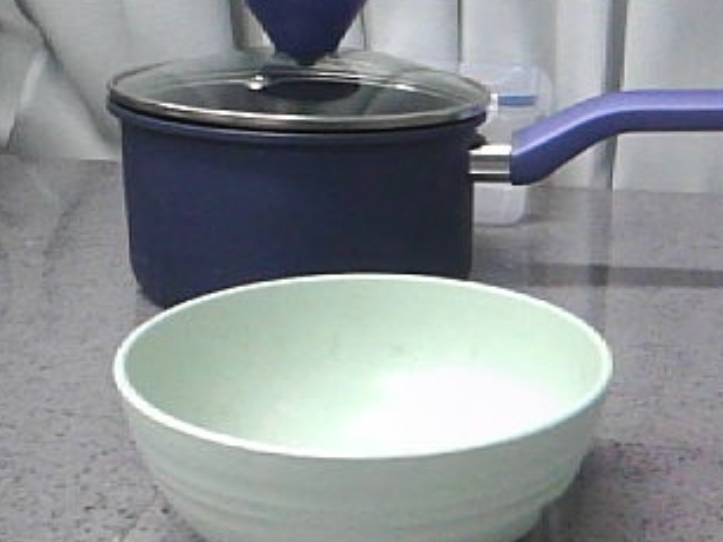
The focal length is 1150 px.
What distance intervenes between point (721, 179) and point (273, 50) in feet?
1.115

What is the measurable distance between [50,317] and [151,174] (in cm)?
7.6

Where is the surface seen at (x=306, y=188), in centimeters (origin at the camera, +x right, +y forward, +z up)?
(-2.2, 46.9, 3.3)

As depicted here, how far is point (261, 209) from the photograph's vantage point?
474 millimetres

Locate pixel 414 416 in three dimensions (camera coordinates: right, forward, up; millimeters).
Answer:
(17, 381, -48)

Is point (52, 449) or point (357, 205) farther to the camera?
point (357, 205)

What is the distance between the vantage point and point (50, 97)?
2.681ft

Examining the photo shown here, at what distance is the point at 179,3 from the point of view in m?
0.765

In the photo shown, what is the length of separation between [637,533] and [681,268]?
0.916 feet

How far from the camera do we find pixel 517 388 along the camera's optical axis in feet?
1.186

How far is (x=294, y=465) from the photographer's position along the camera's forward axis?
0.854ft

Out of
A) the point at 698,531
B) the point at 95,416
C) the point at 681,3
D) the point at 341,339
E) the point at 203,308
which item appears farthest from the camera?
the point at 681,3

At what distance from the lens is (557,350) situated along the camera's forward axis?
0.347 metres

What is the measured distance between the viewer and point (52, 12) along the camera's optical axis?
0.787 metres

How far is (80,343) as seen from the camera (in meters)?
0.481

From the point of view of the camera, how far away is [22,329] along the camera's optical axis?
0.496 metres

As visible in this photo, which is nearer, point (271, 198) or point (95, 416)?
point (95, 416)

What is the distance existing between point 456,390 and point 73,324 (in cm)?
19.6

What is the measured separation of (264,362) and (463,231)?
0.570ft

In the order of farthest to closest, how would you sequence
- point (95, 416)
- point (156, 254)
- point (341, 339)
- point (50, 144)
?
1. point (50, 144)
2. point (156, 254)
3. point (95, 416)
4. point (341, 339)

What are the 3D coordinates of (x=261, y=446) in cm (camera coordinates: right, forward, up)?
(-2.2, 26.2, -4.0)

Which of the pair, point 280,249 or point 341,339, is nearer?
point 341,339
